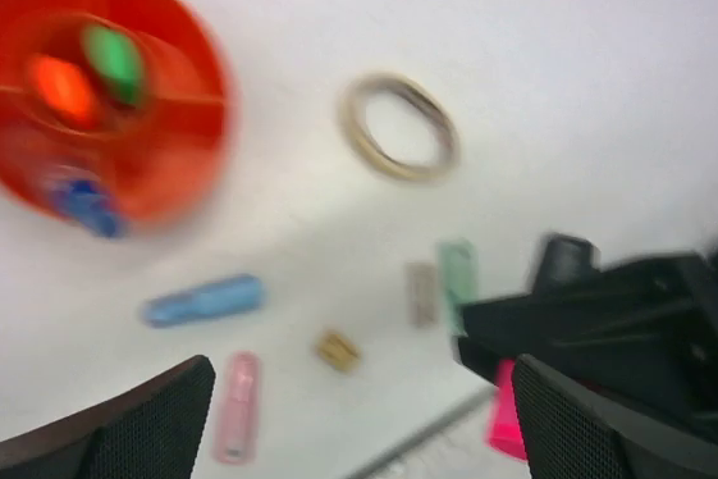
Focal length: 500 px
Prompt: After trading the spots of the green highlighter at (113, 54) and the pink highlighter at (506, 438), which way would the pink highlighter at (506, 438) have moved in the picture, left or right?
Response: Left.

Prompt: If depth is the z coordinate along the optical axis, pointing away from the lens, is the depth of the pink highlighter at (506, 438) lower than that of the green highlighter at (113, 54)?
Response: Yes.

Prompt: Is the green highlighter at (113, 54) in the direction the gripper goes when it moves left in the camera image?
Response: Yes.

